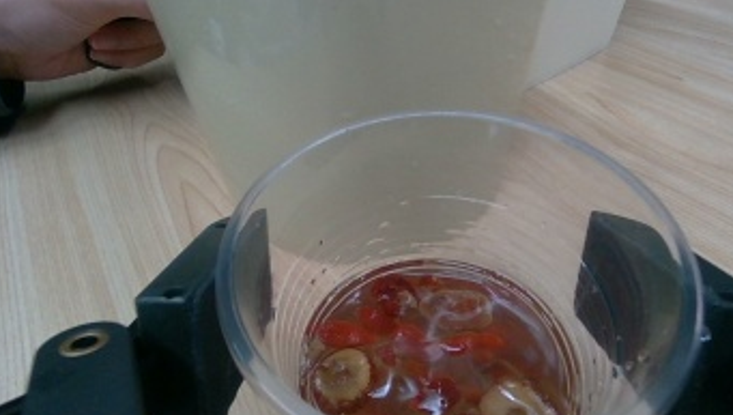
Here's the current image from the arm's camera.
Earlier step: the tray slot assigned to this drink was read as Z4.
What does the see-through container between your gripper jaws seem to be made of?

Clear plastic

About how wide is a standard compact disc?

About 12 cm

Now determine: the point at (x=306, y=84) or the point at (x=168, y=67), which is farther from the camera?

point at (x=168, y=67)

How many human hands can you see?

There is one human hand in view.

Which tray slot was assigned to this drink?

The drink was assigned to tray slot Z4.

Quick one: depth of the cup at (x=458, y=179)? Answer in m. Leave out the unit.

0.121

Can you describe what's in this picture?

Black gripper jaws hold a clear cup of brownish liquid with red and tan pieces in it, with a large pale container and part of a person's hand behind it on a wood-grain table.

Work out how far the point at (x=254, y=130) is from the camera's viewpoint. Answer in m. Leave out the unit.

0.178

